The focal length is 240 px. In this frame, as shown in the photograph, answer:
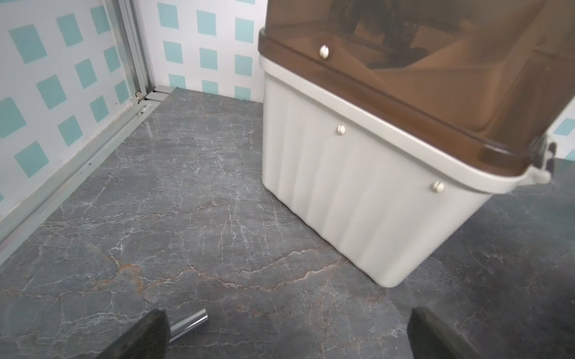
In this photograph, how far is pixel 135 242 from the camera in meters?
0.21

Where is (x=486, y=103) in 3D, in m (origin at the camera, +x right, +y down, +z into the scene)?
(0.088, -0.031, 0.108)

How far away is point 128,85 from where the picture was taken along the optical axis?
417mm

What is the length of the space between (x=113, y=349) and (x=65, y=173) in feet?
0.99

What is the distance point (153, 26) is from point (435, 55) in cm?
44.1

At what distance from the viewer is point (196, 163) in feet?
0.96

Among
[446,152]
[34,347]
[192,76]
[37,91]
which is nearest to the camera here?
[446,152]

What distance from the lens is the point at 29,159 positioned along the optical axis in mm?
278

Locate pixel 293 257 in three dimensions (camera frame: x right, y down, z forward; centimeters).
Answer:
(0.6, 6.6, 21.9)

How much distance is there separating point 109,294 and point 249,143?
216 millimetres

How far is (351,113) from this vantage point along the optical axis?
14.8 cm

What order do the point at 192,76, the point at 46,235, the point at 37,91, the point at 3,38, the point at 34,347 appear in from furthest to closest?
the point at 192,76, the point at 37,91, the point at 3,38, the point at 46,235, the point at 34,347

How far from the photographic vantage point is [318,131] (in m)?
0.18

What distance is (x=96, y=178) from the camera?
0.25 metres

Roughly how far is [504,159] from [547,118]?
21mm

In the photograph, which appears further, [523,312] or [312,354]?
[523,312]

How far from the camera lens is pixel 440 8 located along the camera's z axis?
107 millimetres

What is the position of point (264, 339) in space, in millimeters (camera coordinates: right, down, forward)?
(-16, 106, 169)

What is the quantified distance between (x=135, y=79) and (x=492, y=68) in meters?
0.48

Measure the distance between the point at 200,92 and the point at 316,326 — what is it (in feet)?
1.23

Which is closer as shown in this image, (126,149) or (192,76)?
(126,149)

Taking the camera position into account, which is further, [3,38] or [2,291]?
[3,38]

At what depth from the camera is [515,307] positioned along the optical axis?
21.6cm
